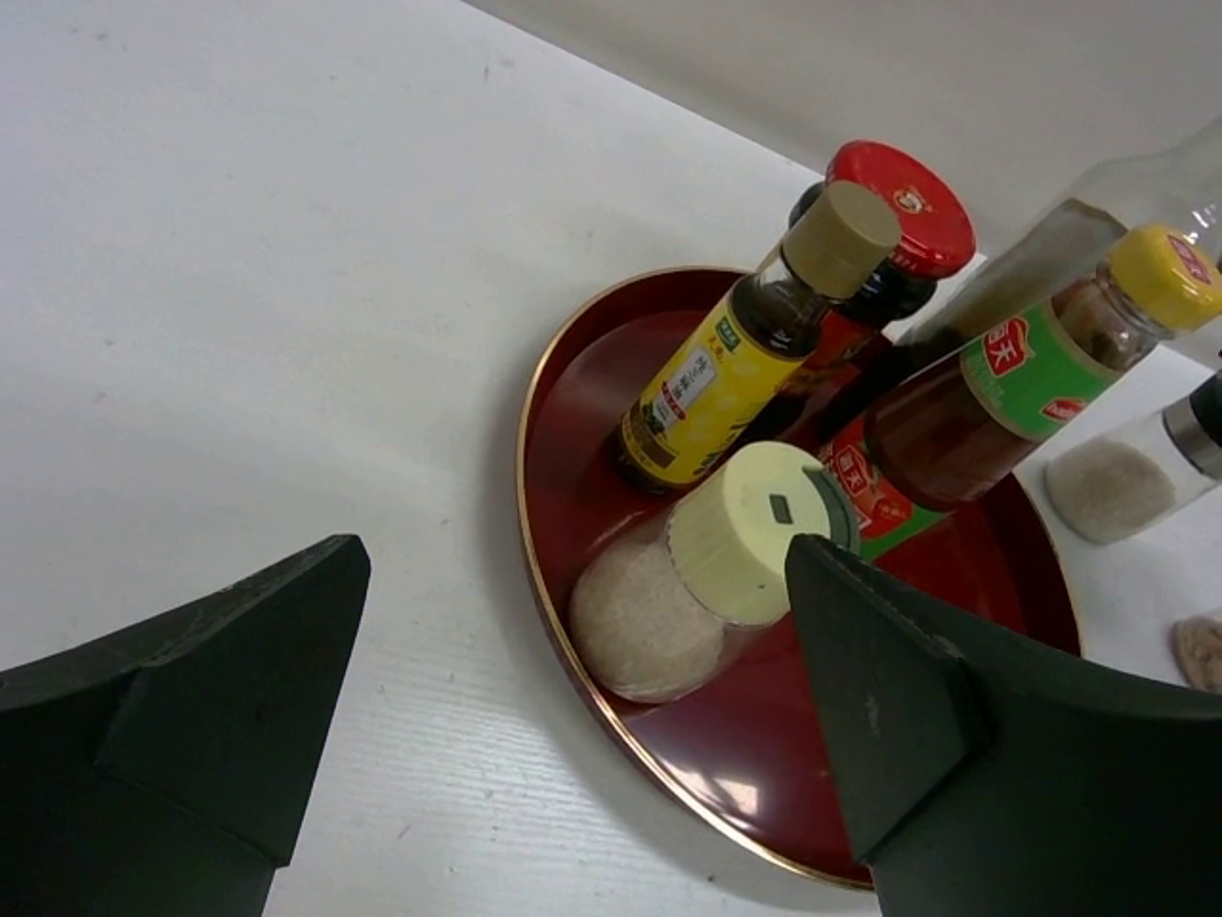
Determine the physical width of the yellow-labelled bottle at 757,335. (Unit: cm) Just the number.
3.6
